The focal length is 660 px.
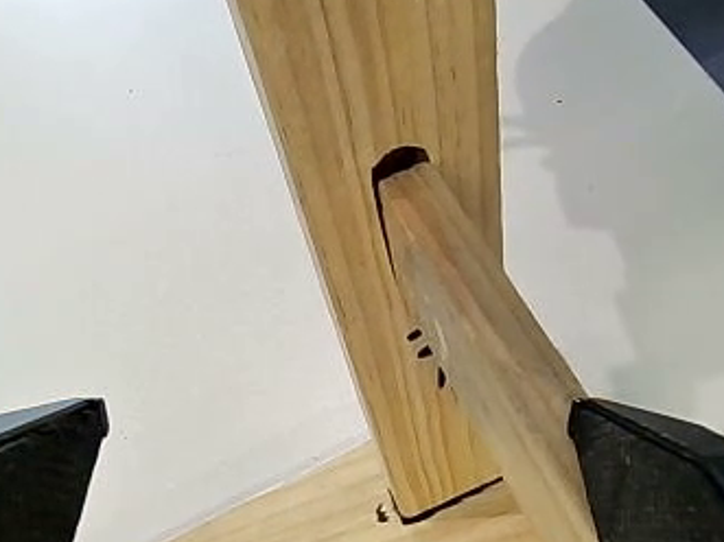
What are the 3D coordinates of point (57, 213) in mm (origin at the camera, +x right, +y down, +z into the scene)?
(-137, -25, 305)

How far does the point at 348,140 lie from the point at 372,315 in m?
0.037

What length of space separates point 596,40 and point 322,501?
20.5cm

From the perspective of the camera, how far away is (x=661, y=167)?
24.4 centimetres

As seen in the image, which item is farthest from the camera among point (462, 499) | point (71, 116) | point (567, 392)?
point (71, 116)

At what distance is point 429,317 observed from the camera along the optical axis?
0.118 meters

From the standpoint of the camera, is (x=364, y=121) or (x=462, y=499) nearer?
(x=364, y=121)

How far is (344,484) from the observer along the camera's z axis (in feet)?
0.693

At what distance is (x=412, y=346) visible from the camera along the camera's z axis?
0.139 meters

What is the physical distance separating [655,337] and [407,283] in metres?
0.129

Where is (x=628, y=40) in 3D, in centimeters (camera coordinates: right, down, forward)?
(10.2, -8.7, 27.1)

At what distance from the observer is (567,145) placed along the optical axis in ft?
0.846

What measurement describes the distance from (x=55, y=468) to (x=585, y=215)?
0.675 ft

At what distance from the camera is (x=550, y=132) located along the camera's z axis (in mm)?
263

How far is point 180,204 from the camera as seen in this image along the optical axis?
292 millimetres

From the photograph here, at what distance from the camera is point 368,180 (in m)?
0.117

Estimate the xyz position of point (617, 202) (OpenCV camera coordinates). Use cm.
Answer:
(9.1, -2.4, 24.2)

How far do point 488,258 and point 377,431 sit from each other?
0.212ft

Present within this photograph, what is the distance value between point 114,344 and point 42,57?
173 mm

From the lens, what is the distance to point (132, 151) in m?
0.312

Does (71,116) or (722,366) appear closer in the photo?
(722,366)

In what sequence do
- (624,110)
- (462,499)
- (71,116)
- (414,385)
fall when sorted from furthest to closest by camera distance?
(71,116) > (624,110) > (462,499) > (414,385)
